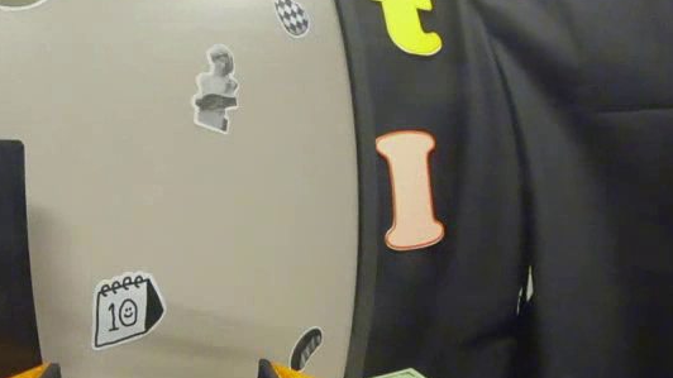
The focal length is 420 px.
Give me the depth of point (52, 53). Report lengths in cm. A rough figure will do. Its depth is about 15 cm.
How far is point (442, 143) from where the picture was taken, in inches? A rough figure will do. Its depth is about 42 in.
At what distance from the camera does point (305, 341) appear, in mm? 322 mm from the camera.
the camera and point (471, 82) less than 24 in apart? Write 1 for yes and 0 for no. 0
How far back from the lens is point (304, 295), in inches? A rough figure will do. 12 in from the camera.
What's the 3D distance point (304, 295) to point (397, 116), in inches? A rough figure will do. Estimated: 30 in.
